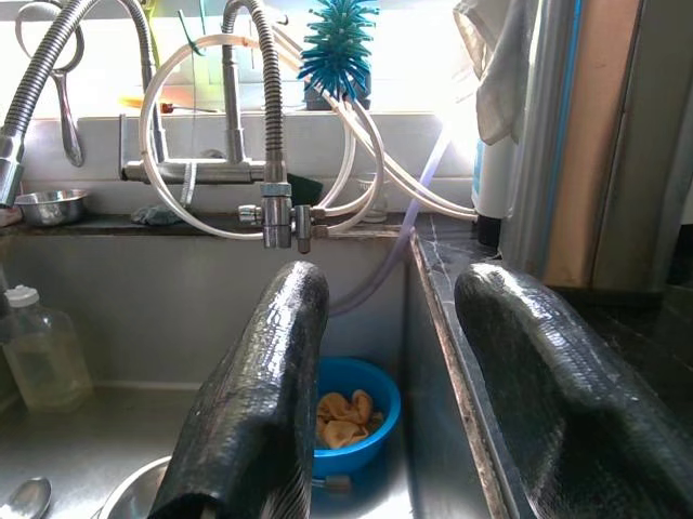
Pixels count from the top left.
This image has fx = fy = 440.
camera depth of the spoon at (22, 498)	43cm.
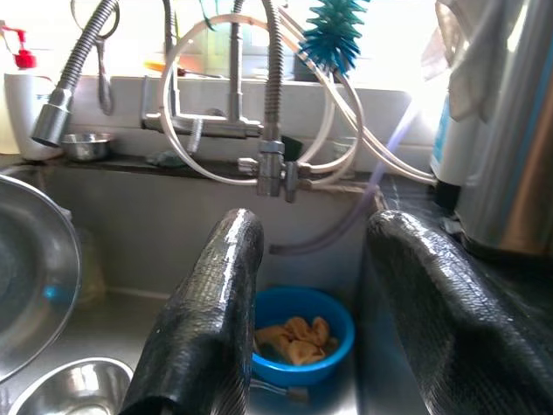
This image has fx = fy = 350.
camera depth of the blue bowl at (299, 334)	49cm.
